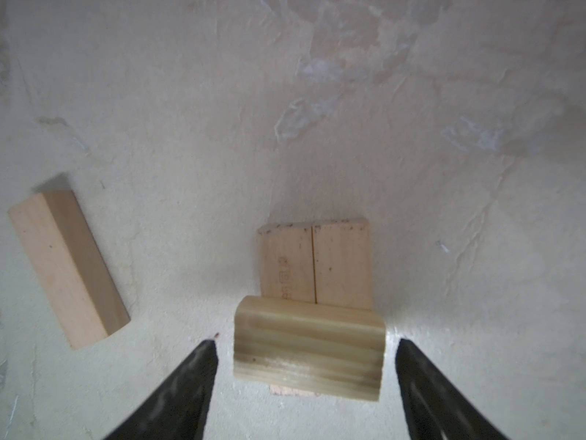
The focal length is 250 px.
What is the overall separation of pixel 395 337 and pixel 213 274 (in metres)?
0.097

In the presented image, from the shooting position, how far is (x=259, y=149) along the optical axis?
12.0 cm

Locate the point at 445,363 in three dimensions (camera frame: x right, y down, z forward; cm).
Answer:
(7.4, 6.5, 11.7)

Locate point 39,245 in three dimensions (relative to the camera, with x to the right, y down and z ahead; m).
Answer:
(-0.127, 0.012, 0.132)

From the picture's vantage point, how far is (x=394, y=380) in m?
0.123

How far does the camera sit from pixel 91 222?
0.142 m

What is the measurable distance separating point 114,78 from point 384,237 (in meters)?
0.152

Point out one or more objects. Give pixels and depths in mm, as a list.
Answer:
- pale block (308, 348): 98 mm

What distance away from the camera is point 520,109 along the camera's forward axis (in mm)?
97

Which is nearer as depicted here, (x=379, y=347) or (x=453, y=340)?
(x=379, y=347)

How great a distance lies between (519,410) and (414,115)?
5.51 inches

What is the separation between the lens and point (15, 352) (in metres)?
0.165

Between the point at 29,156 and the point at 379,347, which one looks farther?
the point at 29,156

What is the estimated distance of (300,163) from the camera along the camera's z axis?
0.117 metres

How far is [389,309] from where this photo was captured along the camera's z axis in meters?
0.119

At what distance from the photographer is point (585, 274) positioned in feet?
0.330
